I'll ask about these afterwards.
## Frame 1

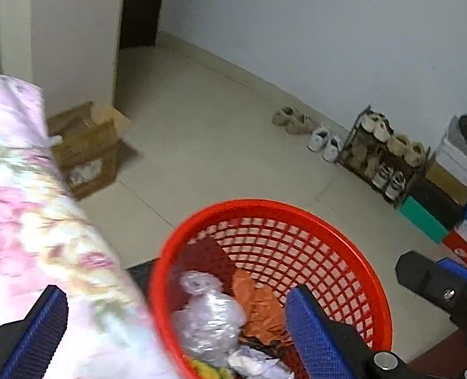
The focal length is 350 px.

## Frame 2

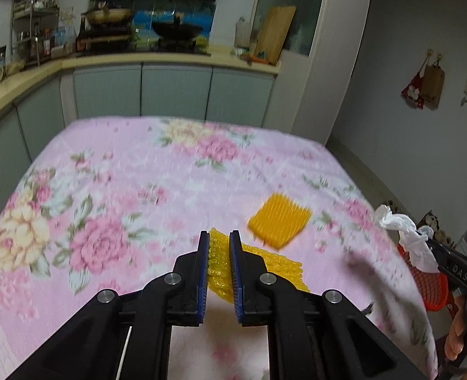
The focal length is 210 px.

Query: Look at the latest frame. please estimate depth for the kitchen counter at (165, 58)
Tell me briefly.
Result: It's about 86 cm away.
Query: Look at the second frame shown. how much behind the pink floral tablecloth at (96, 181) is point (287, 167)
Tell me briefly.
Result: 14 cm, approximately.
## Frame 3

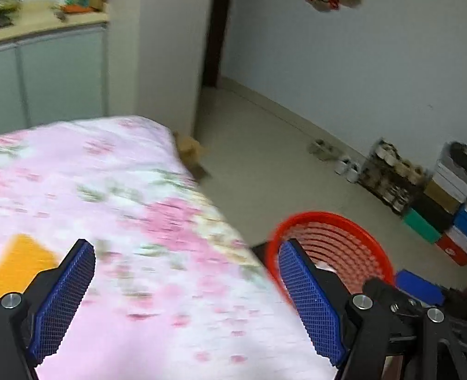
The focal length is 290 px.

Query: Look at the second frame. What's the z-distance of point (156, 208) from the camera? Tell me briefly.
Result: Roughly 27 cm.
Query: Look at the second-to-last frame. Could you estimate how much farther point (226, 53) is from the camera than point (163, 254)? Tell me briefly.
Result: Estimated 103 cm.
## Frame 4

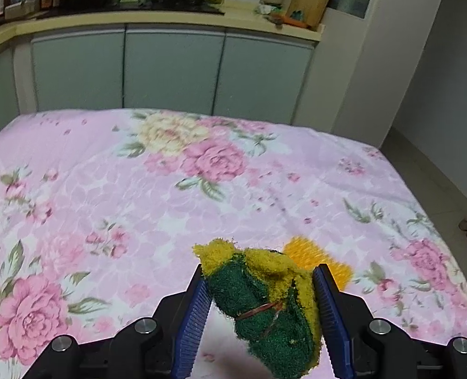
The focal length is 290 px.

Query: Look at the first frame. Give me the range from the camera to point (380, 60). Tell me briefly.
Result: Around 159 cm.
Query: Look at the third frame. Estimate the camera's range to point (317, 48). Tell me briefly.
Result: Point (317, 48) sits about 182 cm away.
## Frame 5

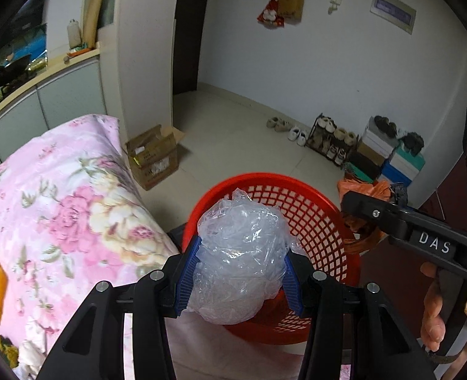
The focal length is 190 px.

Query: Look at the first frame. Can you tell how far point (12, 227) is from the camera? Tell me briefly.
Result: Roughly 21 cm.
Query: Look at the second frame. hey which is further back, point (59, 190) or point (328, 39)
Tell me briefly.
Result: Point (328, 39) is further away.
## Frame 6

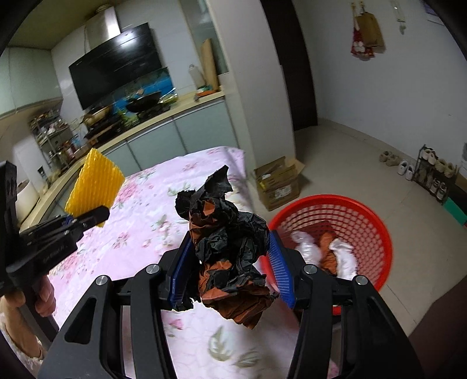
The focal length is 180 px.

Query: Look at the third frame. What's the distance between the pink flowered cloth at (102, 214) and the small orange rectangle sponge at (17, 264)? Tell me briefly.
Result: I get 12 cm.
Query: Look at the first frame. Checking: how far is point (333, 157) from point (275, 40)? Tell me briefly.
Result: Best guess: 77 cm.
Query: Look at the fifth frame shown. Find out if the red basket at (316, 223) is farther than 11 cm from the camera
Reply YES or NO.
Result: YES
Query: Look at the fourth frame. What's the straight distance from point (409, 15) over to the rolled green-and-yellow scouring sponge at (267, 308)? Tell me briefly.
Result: Around 112 cm.
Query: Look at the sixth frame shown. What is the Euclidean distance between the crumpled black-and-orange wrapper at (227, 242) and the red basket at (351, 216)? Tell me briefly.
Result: Roughly 28 cm in a straight line.
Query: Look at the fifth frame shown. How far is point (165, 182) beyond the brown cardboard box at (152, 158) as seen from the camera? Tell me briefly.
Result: Estimated 15 cm.
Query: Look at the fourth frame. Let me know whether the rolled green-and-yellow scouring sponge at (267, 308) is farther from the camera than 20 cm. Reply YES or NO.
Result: NO
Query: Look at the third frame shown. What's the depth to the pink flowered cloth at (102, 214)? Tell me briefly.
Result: Around 32 cm.
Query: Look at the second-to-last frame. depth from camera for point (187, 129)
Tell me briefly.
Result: About 148 cm.
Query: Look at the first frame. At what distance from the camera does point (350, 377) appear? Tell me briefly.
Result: 7 cm from the camera.
